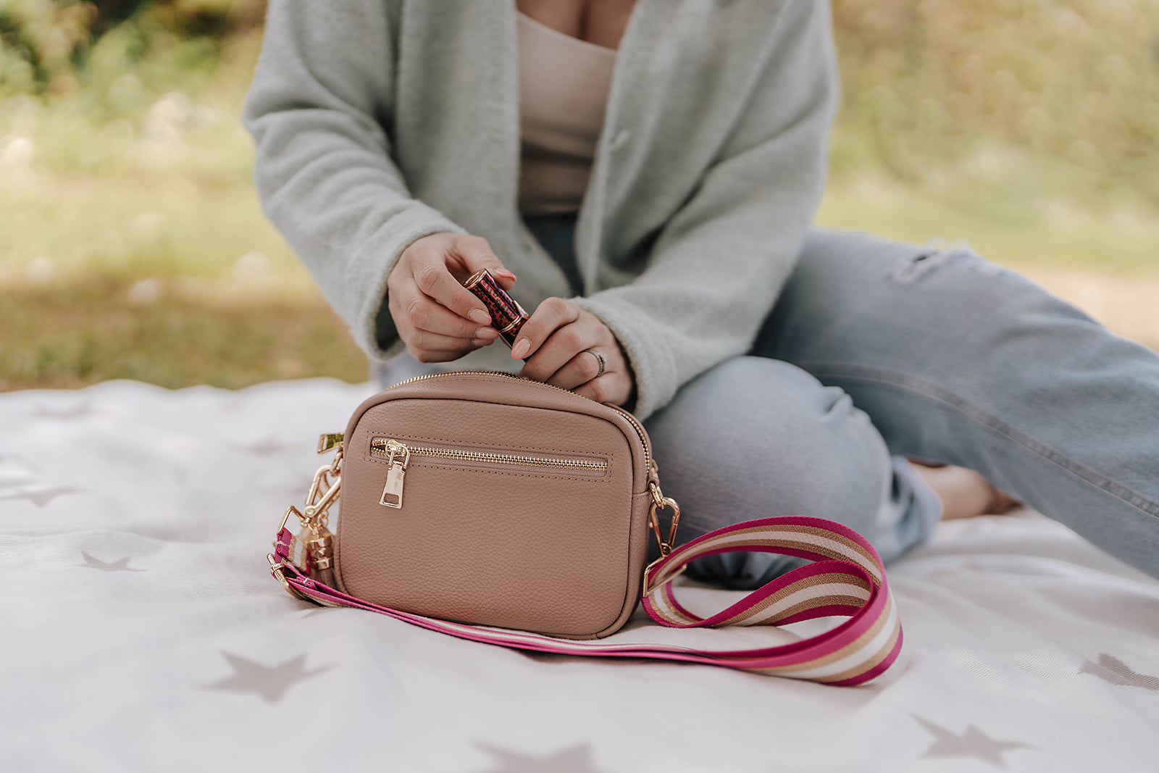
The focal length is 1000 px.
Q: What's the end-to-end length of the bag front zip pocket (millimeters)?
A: 154
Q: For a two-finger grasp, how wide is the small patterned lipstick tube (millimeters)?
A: 18
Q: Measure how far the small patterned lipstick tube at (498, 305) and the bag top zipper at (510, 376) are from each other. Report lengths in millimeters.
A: 50
